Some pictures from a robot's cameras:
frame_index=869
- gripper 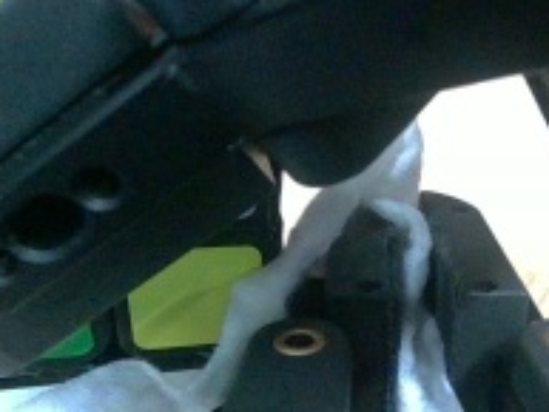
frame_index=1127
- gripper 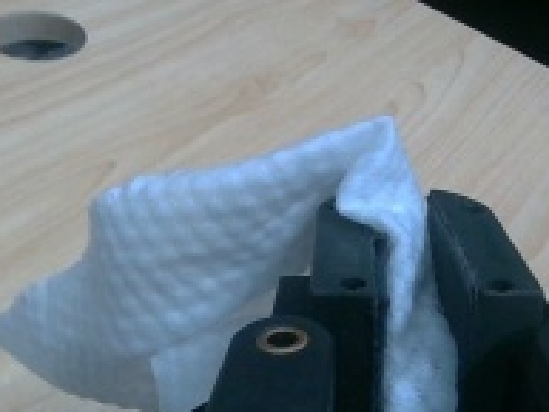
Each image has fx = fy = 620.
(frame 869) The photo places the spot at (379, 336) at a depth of 0.09 m.
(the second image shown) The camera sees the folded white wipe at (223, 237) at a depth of 0.11 m.
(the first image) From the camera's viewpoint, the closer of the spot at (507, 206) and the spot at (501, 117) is the spot at (507, 206).
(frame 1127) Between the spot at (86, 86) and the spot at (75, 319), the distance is 0.22 m.
